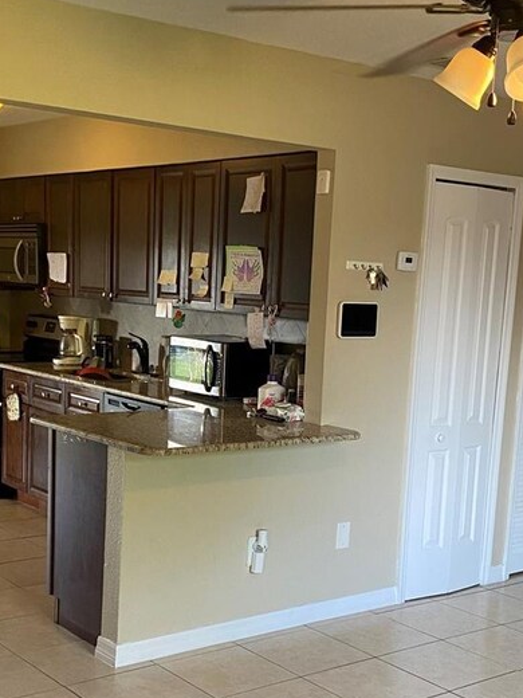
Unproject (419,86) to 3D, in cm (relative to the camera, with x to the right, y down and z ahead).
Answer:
(72, -119, 452)

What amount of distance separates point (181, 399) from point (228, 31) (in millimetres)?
2053

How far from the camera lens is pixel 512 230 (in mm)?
4923

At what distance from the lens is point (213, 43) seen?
383 centimetres

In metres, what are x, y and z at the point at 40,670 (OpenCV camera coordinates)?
(-0.87, 1.26, 3.70)

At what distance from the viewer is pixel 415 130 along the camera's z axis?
4.51m

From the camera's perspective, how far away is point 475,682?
3818 millimetres

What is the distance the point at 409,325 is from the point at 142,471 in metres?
1.49

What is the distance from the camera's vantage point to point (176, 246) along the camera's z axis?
5.46 meters

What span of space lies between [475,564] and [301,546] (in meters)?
1.20

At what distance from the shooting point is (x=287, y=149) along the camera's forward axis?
15.3ft

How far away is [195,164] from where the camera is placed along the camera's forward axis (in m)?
5.29

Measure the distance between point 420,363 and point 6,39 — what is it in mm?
2335

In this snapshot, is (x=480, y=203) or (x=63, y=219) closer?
(x=480, y=203)

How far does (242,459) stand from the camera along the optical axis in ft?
13.5

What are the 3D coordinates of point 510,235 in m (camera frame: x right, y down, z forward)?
(1.25, -0.56, 4.92)

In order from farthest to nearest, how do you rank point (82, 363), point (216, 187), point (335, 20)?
1. point (82, 363)
2. point (216, 187)
3. point (335, 20)

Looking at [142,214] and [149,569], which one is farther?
[142,214]

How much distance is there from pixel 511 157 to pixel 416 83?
27.7 inches

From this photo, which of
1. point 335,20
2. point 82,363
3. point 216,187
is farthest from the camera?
point 82,363

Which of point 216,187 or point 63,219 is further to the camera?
point 63,219

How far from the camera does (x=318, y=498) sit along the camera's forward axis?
4.39m

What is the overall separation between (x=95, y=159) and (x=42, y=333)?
5.48 feet
